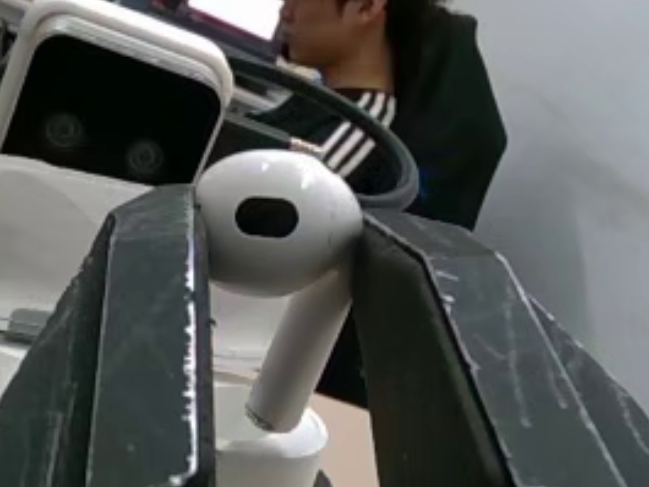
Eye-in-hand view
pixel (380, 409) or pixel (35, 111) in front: pixel (380, 409)
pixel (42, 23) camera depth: 18.2 centimeters
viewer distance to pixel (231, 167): 10.2 centimeters
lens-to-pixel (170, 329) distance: 6.9 centimeters
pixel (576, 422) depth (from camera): 6.6 centimeters
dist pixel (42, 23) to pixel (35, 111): 1.8 centimeters
